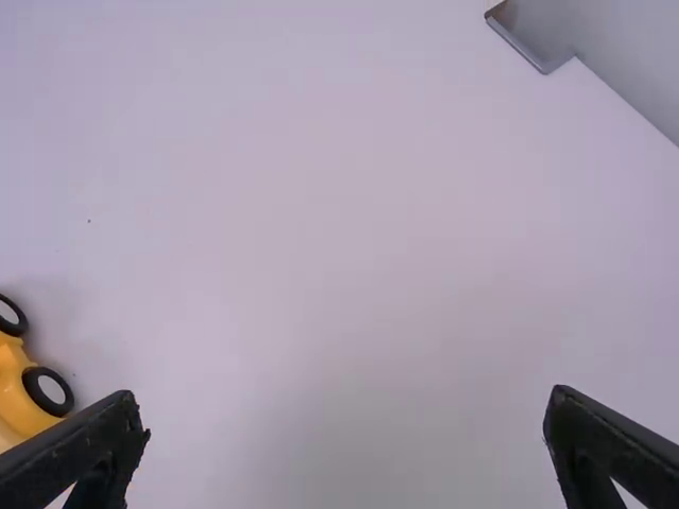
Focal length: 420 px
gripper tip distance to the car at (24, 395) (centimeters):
16.5
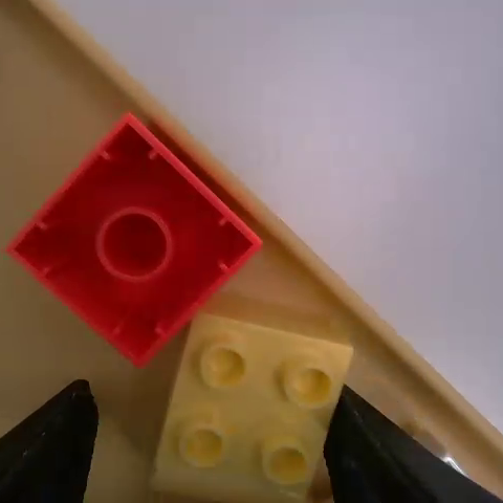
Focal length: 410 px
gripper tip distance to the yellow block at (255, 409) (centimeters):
2.2
